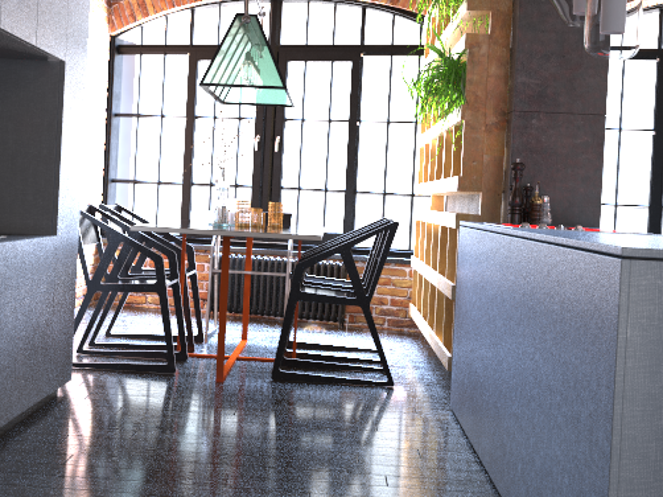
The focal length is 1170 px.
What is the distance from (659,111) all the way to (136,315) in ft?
12.9

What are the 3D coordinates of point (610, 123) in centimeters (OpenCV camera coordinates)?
(1049, -472, 4480)

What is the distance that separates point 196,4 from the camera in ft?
29.2

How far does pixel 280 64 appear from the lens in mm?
8781

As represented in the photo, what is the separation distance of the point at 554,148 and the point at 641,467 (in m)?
3.07

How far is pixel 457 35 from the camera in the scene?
6.17 m

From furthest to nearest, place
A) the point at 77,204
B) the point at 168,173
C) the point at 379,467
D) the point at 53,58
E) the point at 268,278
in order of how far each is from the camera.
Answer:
the point at 168,173
the point at 268,278
the point at 77,204
the point at 53,58
the point at 379,467

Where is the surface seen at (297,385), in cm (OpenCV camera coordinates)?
(-17, 66, 571)

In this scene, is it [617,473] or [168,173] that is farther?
[168,173]

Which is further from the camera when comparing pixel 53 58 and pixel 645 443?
pixel 53 58

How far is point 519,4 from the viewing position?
5231 mm

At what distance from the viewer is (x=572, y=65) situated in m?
5.24

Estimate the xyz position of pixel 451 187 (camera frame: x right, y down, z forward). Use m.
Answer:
(0.57, -0.30, 5.71)

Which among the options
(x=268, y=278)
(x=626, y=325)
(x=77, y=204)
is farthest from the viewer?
(x=268, y=278)

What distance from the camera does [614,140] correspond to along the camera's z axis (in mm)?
44795

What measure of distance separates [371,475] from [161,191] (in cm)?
4194

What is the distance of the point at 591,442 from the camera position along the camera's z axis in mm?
2509

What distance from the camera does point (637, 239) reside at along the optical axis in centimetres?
311

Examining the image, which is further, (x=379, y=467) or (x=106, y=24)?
(x=106, y=24)

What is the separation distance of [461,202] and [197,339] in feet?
5.92

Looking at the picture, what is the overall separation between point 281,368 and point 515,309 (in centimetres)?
283

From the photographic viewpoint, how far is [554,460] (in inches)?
114

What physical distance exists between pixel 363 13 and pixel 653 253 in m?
6.51
